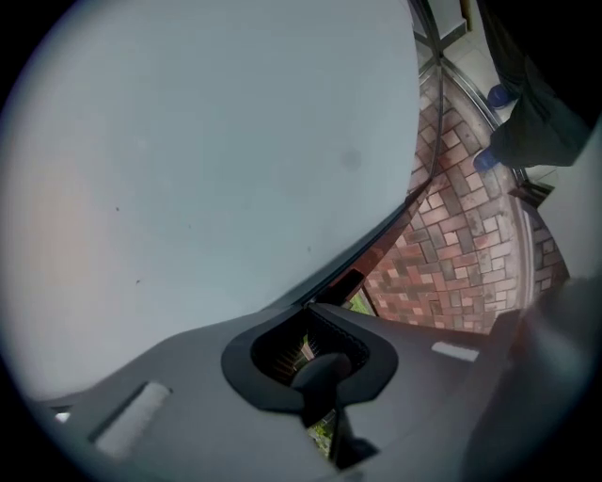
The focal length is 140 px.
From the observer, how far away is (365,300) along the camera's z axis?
150.3cm

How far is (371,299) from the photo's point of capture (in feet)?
4.79
